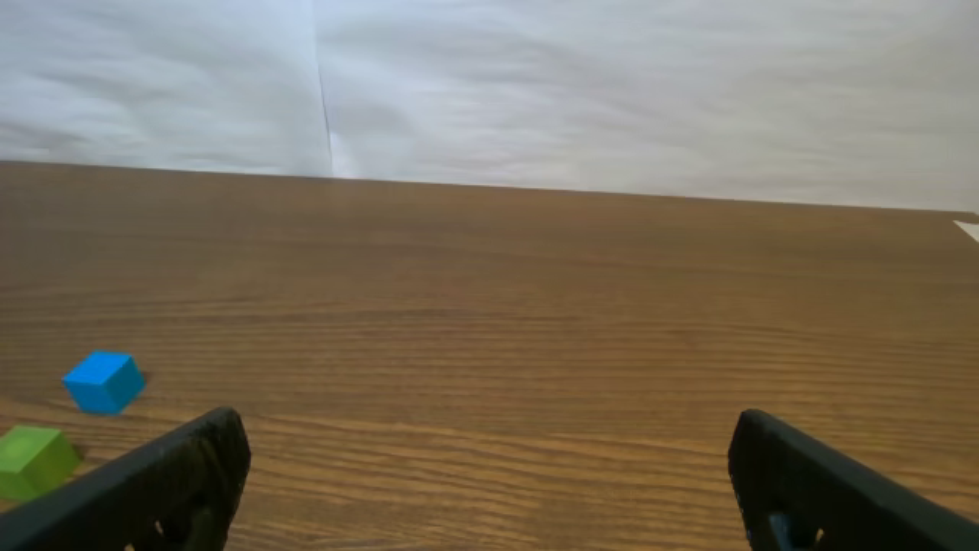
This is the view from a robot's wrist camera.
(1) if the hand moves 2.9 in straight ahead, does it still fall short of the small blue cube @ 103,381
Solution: Yes
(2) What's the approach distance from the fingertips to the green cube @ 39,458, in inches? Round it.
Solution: About 4 in
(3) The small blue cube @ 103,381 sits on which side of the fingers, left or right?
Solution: Left
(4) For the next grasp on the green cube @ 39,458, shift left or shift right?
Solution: Left
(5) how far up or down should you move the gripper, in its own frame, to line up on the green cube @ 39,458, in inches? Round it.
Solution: 5 in down
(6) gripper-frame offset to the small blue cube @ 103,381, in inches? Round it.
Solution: 9 in left, 5 in down, 6 in forward
